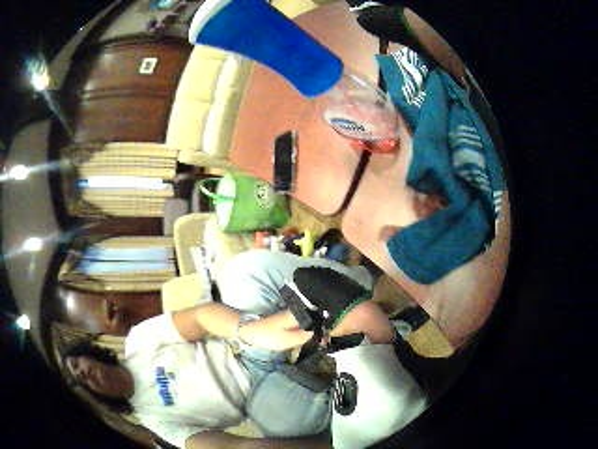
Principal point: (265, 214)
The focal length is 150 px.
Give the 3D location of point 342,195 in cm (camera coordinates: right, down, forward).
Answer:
(12.3, -3.1, 21.2)

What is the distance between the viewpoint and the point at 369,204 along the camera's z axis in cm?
18.5

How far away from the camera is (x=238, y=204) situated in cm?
60.3

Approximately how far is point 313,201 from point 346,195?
0.066 metres

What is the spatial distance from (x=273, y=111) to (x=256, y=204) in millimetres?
385

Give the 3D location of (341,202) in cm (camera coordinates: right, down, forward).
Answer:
(12.1, -1.9, 21.6)

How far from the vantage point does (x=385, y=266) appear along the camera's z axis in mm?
159

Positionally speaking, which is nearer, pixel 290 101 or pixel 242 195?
pixel 290 101

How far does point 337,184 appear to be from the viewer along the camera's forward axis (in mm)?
220

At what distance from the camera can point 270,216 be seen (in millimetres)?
695

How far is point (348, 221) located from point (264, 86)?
51.5 cm

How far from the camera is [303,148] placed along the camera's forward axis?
280mm

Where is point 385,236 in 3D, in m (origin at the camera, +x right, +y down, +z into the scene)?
(0.167, 0.030, 0.163)

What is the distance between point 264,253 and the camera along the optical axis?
1.119 feet

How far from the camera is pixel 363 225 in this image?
19.3cm

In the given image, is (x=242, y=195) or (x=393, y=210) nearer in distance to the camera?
(x=393, y=210)

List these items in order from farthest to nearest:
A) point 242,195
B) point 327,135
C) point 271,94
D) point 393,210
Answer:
point 242,195, point 271,94, point 327,135, point 393,210

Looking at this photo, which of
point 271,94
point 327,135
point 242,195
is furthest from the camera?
point 242,195

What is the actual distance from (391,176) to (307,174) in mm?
152

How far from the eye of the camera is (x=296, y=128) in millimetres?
295

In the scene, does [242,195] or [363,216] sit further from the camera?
[242,195]

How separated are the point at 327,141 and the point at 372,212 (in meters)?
0.145

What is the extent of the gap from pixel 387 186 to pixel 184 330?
52.5 cm
